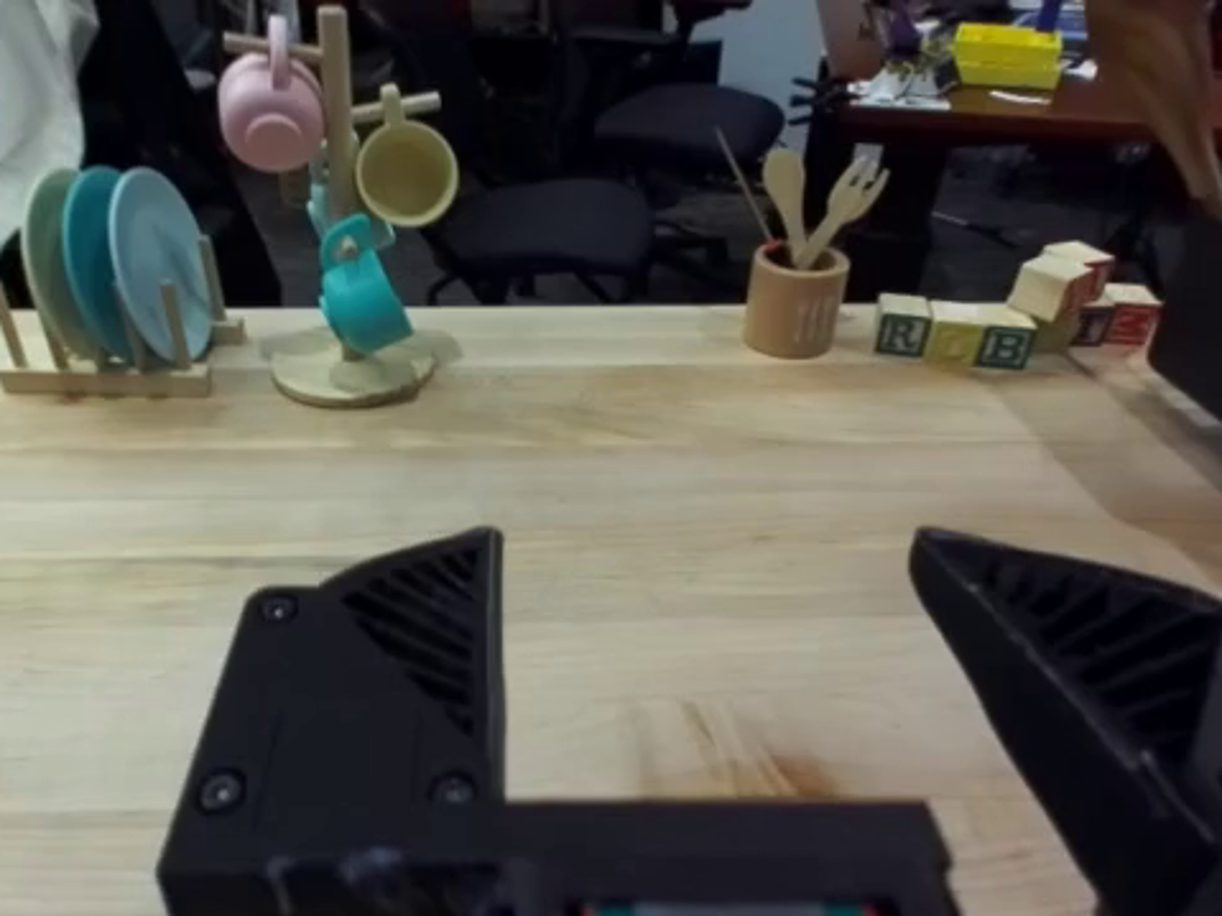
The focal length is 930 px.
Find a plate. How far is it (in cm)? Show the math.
Position in the image: (151, 220)
Edge pixels: (144, 170), (172, 359)
Size in the image = √((172 - 144)² + (359 - 170)²) = 191 px
Real size ≈ 11.5 cm
Depth = focal length × real size / size in the image = 930 × 11.5 / 191 = 56.0 cm
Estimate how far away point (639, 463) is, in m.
0.513
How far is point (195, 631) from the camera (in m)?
0.409
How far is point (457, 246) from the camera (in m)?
1.933
